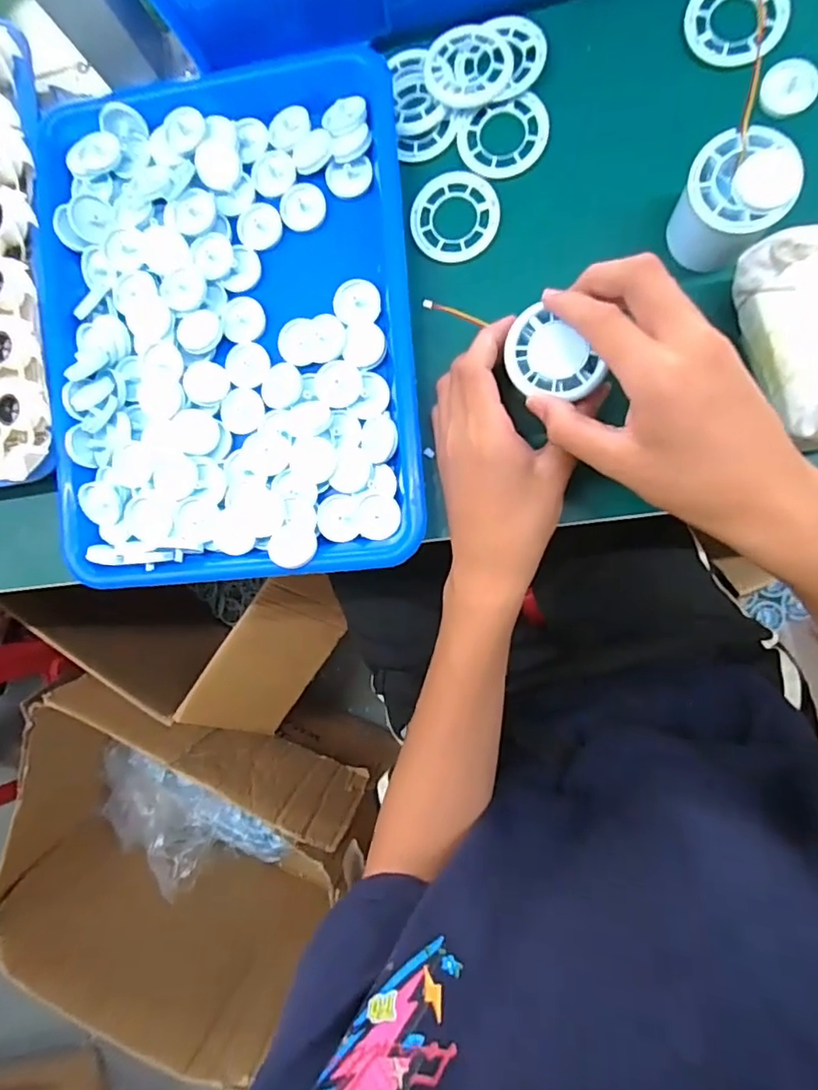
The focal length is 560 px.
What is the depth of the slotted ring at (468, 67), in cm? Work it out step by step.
Edge pixels: (423, 67), (513, 67)
Actual span ~ 5.8 cm
Span in the image = 513 - 423 = 90 px
Depth = focal length * actual span / span in the image = 560 * 5.8 / 90 = 36.1 cm
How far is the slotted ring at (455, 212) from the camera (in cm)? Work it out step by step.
Edge pixels: (455, 170), (455, 264)
Actual span ~ 6.2 cm
Span in the image = 264 - 170 = 94 px
Depth = focal length * actual span / span in the image = 560 * 6.2 / 94 = 36.9 cm
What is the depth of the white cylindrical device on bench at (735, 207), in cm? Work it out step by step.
Edge pixels: (671, 258), (790, 139)
Actual span ~ 9.8 cm
Span in the image = sqrt((790 - 671)**2 + (258 - 139)**2) = 168 px
Depth = focal length * actual span / span in the image = 560 * 9.8 / 168 = 32.7 cm
